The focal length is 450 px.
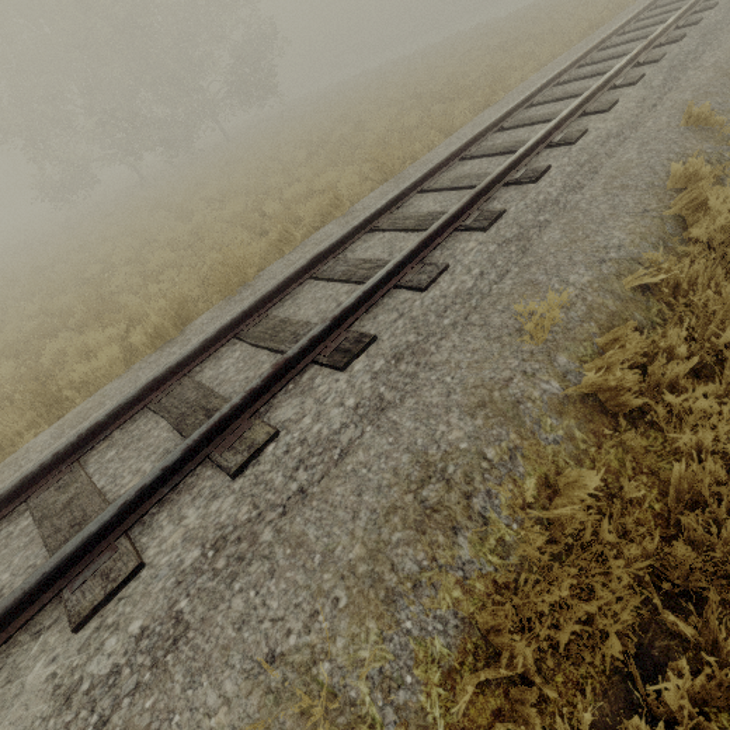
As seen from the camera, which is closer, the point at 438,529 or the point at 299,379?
the point at 438,529

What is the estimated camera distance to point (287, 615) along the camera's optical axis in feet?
8.80

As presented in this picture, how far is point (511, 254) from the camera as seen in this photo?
181 inches

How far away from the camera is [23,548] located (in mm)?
3942

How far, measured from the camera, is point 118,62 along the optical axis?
26860 millimetres

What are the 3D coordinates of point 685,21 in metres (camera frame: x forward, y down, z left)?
(8.74, -7.39, -6.91)

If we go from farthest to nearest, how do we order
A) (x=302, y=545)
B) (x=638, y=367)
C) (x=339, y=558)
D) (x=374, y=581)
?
(x=638, y=367) → (x=302, y=545) → (x=339, y=558) → (x=374, y=581)

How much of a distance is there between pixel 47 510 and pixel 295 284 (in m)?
3.36

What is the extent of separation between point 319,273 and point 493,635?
4509 mm

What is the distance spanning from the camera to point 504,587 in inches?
103

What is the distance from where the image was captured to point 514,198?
17.7ft

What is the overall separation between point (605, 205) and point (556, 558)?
3.84 m

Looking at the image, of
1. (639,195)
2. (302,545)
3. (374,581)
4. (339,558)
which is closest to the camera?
(374,581)

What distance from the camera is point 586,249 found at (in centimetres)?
422

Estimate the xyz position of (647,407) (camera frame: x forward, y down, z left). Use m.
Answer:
(3.12, 0.30, -2.04)

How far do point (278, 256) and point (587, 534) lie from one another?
679cm

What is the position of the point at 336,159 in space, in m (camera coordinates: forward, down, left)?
(13.01, -6.12, 0.82)

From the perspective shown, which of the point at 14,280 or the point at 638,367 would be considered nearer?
the point at 638,367

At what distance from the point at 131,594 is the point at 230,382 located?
2051mm

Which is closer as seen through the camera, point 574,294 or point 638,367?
point 638,367

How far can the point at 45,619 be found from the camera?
10.6ft
